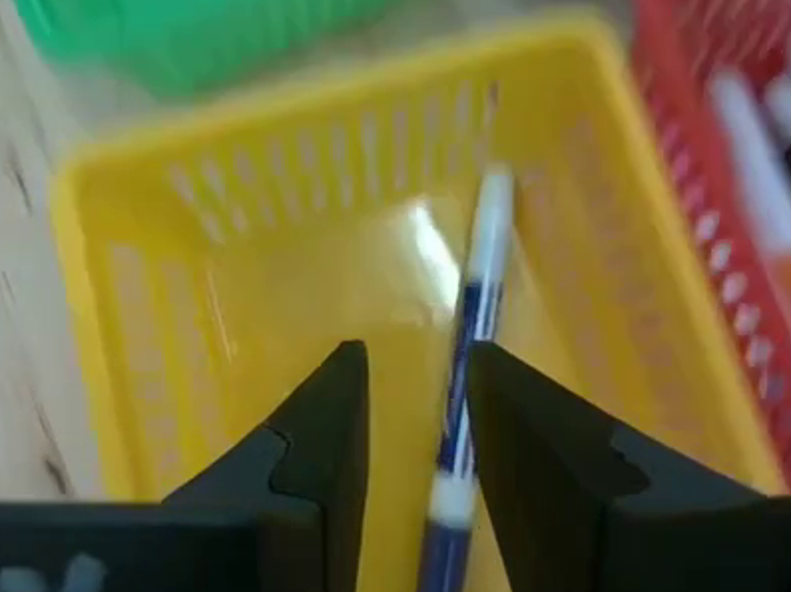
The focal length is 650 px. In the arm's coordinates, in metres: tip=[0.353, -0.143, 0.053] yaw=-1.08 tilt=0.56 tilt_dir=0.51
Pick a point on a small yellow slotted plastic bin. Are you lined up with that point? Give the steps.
Small yellow slotted plastic bin: pixel (393, 268)
Spot straight below the gripper: (398, 369)
Offset right in the picture ≈ -0.001 m
Offset up in the picture ≈ 0.026 m
Picture right, in the arm's axes = (cos(yaw), sin(yaw)) = (cos(-1.08), sin(-1.08)) = (0.471, -0.882)
Picture up, in the arm's axes = (-sin(yaw), cos(yaw)) = (0.882, 0.471)
Move = offset right · picture right + offset up · picture up = -0.001 · (0.471, -0.882) + 0.026 · (0.882, 0.471) = (0.022, 0.013) m
Goal = tip + move = (0.353, -0.143) + (0.022, 0.013) = (0.375, -0.130) m
Distance to move = √(0.022² + 0.013²) = 0.026 m
Lined up (within 0.02 m)? 0.026 ≥ 0.02, so no
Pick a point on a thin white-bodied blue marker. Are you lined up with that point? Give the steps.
Thin white-bodied blue marker: pixel (477, 311)
Spot straight below the gripper: (398, 369)
Offset right in the picture ≈ 0.020 m
Offset up in the picture ≈ 0.013 m
Picture right, in the arm's axes = (cos(yaw), sin(yaw)) = (cos(-1.08), sin(-1.08)) = (0.471, -0.882)
Picture up, in the arm's axes = (-sin(yaw), cos(yaw)) = (0.882, 0.471)
Move = offset right · picture right + offset up · picture up = 0.020 · (0.471, -0.882) + 0.013 · (0.882, 0.471) = (0.021, -0.012) m
Goal = tip + move = (0.353, -0.143) + (0.021, -0.012) = (0.374, -0.155) m
Distance to move = √(0.021² + (-0.012)²) = 0.024 m
Lined up (within 0.02 m)? 0.024 ≥ 0.02, so no
